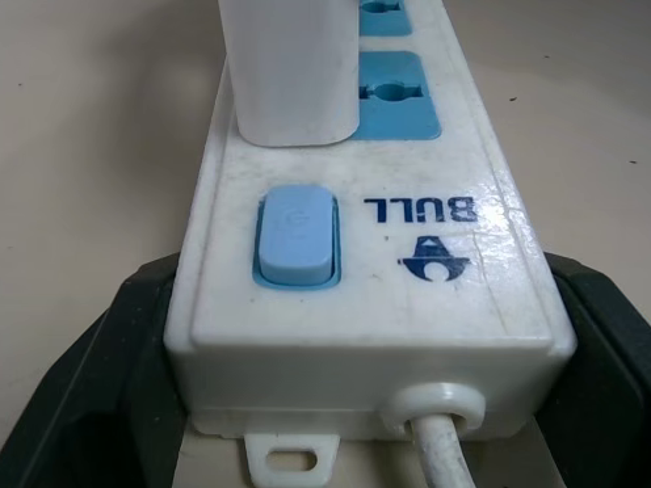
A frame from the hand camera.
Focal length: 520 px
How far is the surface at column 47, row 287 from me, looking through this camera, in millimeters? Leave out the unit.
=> 112
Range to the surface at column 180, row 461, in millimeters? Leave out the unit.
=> 88
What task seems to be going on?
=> The gripper seems to be reaching for or handling a power strip, possibly to use its switch or a plug.
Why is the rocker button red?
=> It isn't red; it's light blue.
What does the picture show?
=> A white power strip with blue outlets and a blue button lies on a pale surface between two dark gripper fingers, with a white object standing on it.
